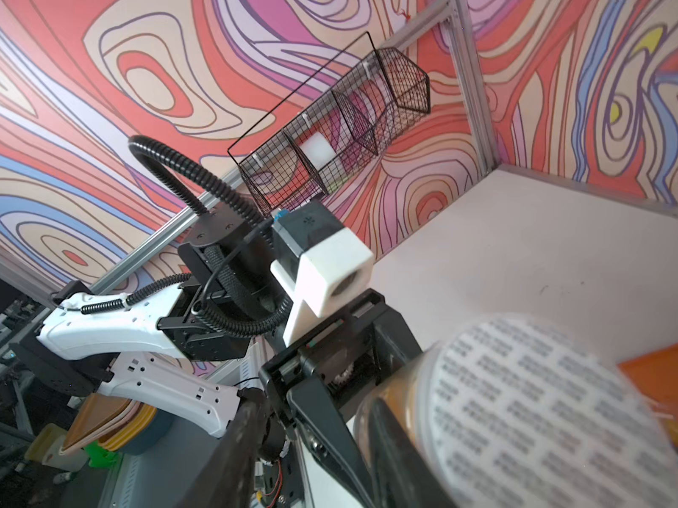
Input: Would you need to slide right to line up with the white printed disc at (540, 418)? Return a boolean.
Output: True
